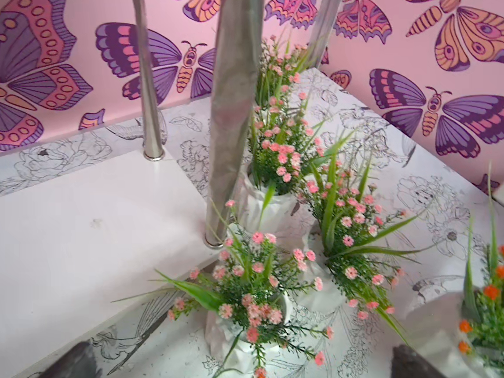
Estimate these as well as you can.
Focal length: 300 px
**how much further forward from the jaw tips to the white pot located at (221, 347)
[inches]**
5.5

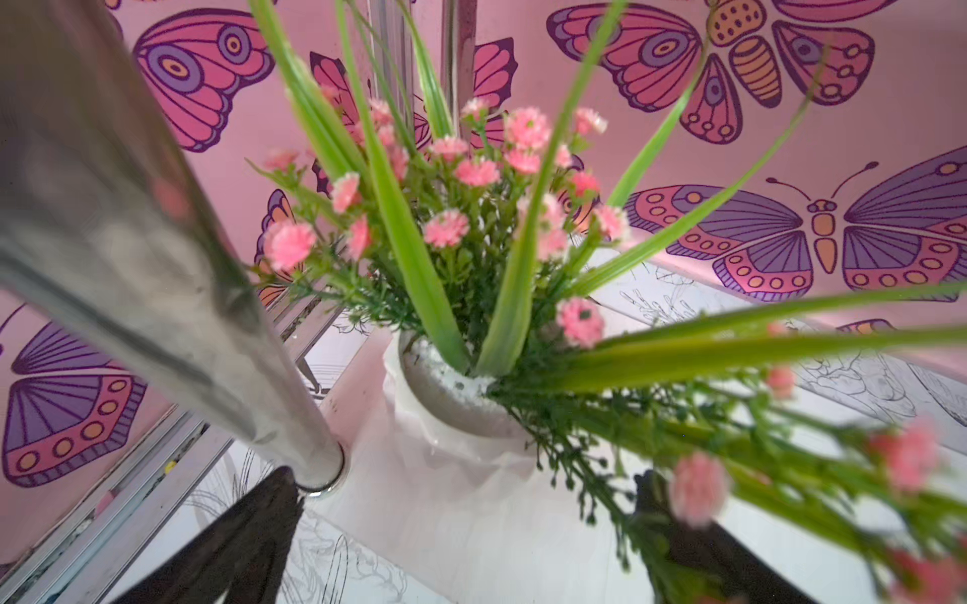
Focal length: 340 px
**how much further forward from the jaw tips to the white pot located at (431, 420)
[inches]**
1.1

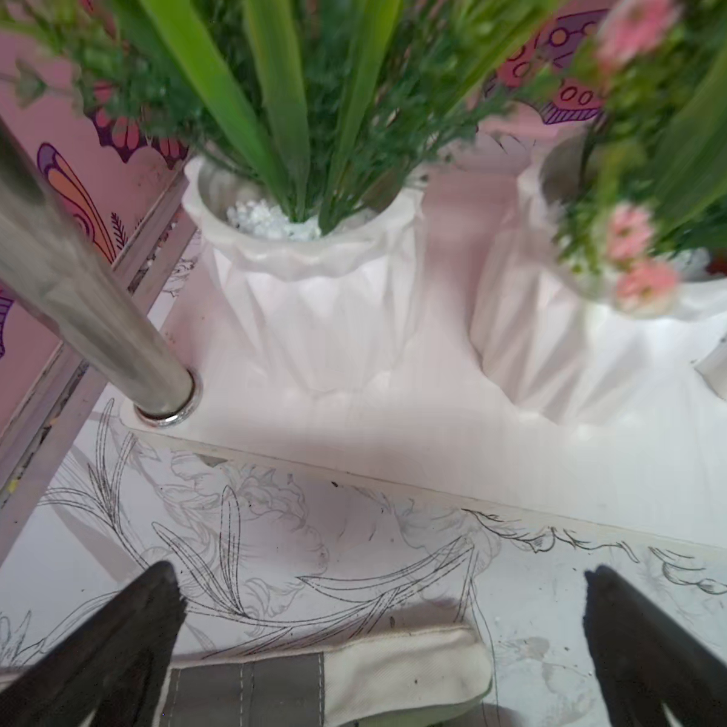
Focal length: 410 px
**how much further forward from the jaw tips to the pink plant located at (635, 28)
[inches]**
1.1

